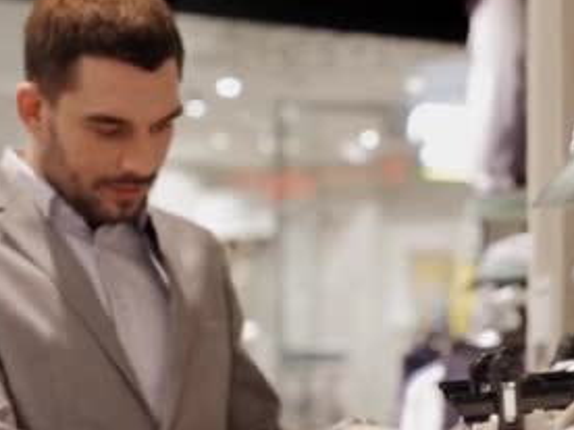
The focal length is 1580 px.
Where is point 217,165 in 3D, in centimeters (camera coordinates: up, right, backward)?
(24, -33, -748)

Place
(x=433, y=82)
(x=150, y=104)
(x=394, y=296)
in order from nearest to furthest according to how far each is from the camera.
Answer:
(x=150, y=104)
(x=433, y=82)
(x=394, y=296)

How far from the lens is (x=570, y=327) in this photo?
8.52 ft

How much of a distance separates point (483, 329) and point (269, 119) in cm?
338

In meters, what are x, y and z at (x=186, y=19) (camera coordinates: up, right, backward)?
(0.80, -0.41, -6.49)

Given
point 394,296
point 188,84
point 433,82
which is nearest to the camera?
point 433,82

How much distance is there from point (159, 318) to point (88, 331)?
0.17 meters

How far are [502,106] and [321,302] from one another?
3874mm

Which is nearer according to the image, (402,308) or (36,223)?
(36,223)

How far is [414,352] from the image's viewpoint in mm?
4586

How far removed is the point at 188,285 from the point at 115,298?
0.11m

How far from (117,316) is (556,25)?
2.93ft

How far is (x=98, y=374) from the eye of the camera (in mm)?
2070

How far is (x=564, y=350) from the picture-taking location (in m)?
1.94

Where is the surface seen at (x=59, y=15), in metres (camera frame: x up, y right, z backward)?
(0.26, -0.30, -2.10)

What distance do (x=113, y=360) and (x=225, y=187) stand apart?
5500 millimetres

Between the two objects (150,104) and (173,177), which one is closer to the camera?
(150,104)

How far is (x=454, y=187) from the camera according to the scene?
8368mm

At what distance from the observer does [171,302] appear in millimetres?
2209

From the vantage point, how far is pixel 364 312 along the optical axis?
8.32 metres

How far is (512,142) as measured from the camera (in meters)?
4.18

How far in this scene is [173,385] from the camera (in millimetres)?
2139

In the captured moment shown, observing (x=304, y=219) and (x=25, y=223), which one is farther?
(x=304, y=219)
